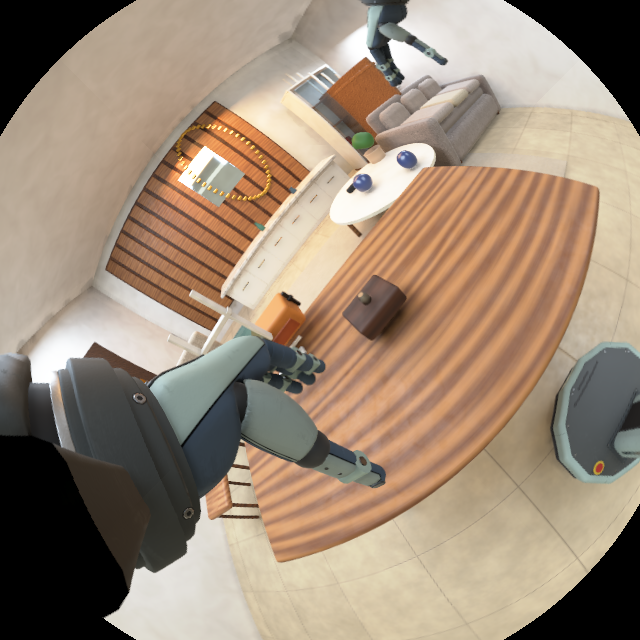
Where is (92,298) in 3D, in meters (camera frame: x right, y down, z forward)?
(-4.291, -0.406, 2.603)

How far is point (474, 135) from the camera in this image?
141.1 centimetres

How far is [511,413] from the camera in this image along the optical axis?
0.772 ft

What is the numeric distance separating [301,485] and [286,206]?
3.362 meters

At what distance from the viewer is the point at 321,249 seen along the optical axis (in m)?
2.823

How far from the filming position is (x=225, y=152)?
9.004ft

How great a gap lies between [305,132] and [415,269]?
427.1 centimetres

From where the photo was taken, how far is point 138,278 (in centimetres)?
309.8

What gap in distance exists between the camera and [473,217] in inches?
17.35

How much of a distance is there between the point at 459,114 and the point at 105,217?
5.100 metres

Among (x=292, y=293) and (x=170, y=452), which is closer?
(x=170, y=452)

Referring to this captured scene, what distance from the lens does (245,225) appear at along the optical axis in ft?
11.493

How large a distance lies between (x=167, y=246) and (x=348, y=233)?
307.9cm

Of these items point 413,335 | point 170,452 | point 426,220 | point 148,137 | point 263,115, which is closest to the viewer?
point 170,452

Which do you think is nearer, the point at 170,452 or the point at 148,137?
the point at 170,452

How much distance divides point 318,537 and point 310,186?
374.5cm

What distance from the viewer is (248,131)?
268.3 centimetres

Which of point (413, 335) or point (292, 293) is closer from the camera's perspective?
point (413, 335)

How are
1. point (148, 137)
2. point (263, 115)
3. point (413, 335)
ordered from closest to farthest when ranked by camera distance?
1. point (413, 335)
2. point (148, 137)
3. point (263, 115)

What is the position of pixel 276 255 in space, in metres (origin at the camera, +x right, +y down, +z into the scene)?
(-0.691, -1.025, 3.388)

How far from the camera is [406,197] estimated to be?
69.3cm

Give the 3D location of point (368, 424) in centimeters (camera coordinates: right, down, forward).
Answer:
(10.2, 21.9, 42.3)

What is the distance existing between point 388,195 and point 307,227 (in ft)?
6.828
